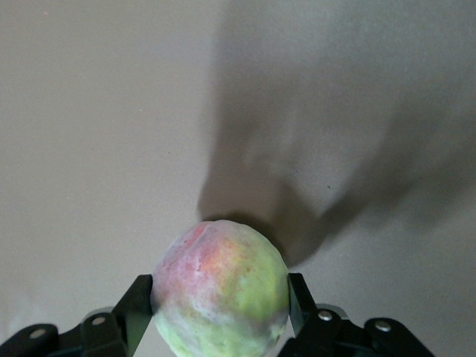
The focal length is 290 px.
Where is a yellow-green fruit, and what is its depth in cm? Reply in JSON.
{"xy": [220, 295], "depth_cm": 12.3}
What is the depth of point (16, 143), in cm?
21.8
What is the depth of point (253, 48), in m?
0.13
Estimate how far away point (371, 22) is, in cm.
11.0
